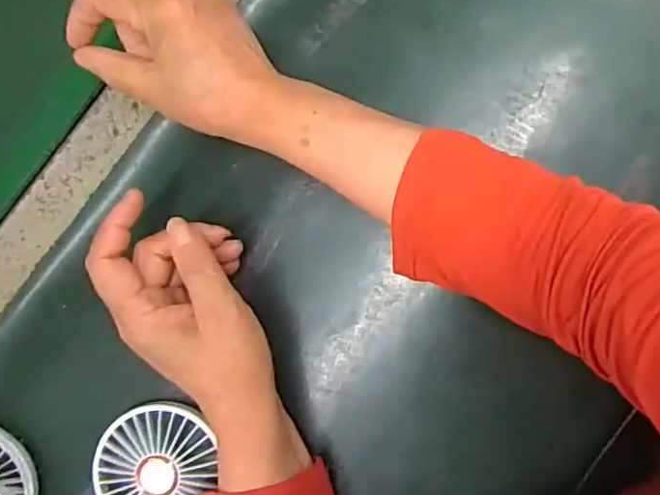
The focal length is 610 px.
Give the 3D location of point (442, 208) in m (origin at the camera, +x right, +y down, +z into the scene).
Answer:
(0.063, -0.022, 0.330)

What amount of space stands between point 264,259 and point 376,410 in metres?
0.125

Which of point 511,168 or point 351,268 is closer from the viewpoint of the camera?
point 511,168

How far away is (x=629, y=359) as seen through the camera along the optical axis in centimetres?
27.7

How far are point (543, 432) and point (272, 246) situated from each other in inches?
8.40

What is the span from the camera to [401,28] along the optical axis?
391 millimetres

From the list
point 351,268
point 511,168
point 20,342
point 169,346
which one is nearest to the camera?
point 511,168

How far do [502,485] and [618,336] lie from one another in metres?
0.155

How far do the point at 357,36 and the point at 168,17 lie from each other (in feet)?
0.391

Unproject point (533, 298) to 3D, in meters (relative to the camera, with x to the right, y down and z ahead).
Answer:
(0.113, 0.028, 0.326)

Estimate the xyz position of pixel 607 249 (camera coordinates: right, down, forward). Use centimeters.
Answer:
(14.1, 0.1, 29.4)

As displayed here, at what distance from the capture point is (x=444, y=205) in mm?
329

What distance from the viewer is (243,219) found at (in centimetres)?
41.9

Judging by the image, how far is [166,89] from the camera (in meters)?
0.357

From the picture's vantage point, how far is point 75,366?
461 mm

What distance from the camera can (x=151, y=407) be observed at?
425 millimetres

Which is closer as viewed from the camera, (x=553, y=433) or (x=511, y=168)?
(x=511, y=168)

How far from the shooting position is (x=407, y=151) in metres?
0.341

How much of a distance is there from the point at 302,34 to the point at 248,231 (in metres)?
0.134

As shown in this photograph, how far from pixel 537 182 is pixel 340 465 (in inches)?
8.85

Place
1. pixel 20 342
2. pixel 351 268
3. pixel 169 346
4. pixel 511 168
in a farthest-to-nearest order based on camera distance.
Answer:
pixel 20 342, pixel 351 268, pixel 169 346, pixel 511 168

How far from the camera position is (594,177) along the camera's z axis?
368 millimetres

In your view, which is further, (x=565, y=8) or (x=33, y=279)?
(x=33, y=279)
